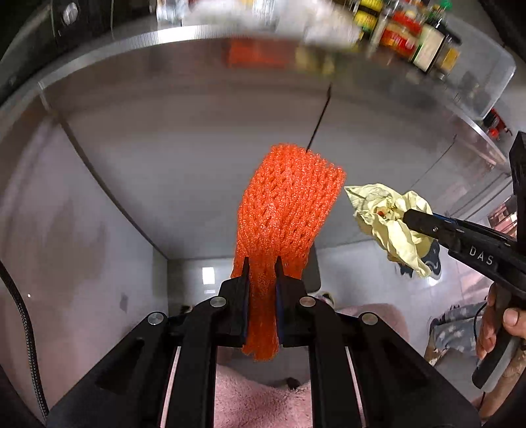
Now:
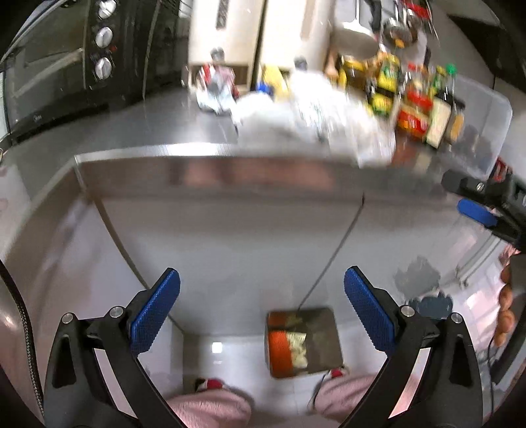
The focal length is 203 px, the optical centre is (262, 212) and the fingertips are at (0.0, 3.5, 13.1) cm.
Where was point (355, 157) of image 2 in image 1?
[305, 36]
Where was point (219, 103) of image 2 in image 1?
[175, 13]
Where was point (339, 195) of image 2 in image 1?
[302, 82]
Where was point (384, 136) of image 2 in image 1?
[343, 24]
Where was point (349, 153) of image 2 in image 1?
[297, 33]
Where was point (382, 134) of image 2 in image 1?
[338, 22]
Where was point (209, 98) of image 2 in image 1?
[167, 11]
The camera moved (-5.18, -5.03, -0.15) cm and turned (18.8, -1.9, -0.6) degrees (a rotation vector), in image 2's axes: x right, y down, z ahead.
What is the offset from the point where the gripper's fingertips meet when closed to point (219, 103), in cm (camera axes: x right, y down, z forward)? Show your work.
In image 1: (175, 13)
Lens distortion: too large to triangulate
Depth ≈ 24.2 cm
Right of the camera ≈ -5.9 cm
Down from the camera ≈ -14.7 cm
From the fingertips = (right, down, depth) - fingertips = (-5.9, -14.7, 24.2) - (0.0, 3.5, 13.1) = (-5.9, -18.2, 11.1) cm
Is that point where the fingertips would close? no
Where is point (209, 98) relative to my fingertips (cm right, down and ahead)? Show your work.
In image 1: (167, 11)
Lens distortion: too large to triangulate
Depth ≈ 24.6 cm
Right of the camera ≈ -7.4 cm
Down from the camera ≈ -15.9 cm
From the fingertips = (right, down, depth) - fingertips = (-7.4, -15.9, 24.6) - (0.0, 3.5, 13.1) = (-7.4, -19.4, 11.5) cm
Is that point where the fingertips would close? no
